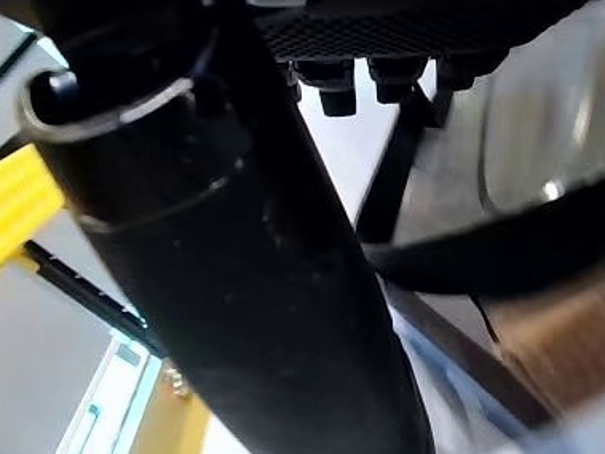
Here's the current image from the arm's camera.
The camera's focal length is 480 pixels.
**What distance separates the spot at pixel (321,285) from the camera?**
2.5 inches from the camera.

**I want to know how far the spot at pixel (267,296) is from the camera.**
The depth is 2.4 inches.

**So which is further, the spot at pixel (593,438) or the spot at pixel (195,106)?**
The spot at pixel (593,438) is the farther one.

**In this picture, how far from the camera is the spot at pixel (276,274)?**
It's 2.4 inches away.

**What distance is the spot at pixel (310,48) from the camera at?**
Roughly 2.5 inches from the viewpoint.

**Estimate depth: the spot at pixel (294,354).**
Close to 2.7 inches.

